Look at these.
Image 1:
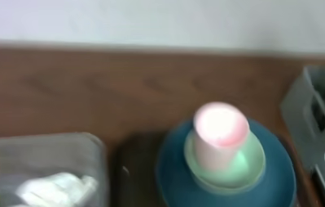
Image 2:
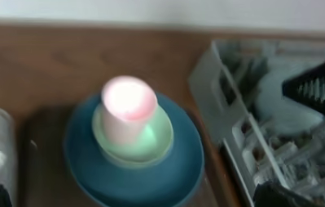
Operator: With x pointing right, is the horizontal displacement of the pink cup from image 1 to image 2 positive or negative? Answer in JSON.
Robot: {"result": "negative"}
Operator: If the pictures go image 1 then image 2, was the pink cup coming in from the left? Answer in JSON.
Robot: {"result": "no"}
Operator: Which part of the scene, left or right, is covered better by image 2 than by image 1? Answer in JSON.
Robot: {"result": "right"}
